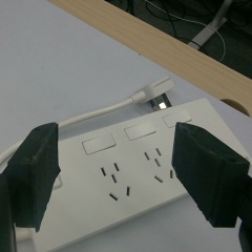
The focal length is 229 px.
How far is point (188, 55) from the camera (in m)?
0.36
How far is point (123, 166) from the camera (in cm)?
20.4
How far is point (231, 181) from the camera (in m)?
0.07
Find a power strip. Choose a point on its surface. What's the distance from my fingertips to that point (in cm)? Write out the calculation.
Where the fingertips would meet: pixel (113, 143), depth ~ 11.2 cm
Power strip: pixel (135, 173), depth ~ 20.1 cm
Forward = object depth - fingertip depth = 20.1 - 11.2 = 8.9 cm
Right of the fingertips ~ 2.7 cm
Down from the fingertips ~ 3.4 cm
Total distance = sqrt(forward**2 + right**2 + down**2) = sqrt(8.9**2 + 2.7**2 + 3.4**2) = 9.9 cm
